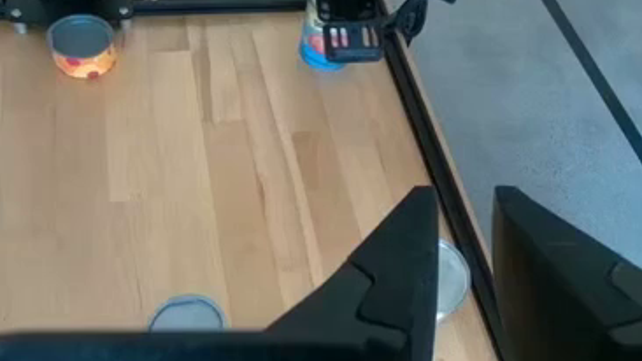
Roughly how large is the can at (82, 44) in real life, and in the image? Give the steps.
Real span ≈ 7.2 cm
Edges: (82, 14), (82, 77)
Apparent span = 77 − 14 = 63 px
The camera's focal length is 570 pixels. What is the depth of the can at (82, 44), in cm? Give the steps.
Distance from the camera = focal length × real span / apparent span = 570 × 7.2 / 63 = 65.1 cm
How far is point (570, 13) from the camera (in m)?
2.38
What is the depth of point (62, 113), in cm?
59.1
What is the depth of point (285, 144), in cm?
64.4
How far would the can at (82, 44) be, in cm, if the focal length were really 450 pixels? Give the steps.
Distance from the camera = focal length × real span / apparent span = 450 × 7.2 / 63 = 51.4 cm
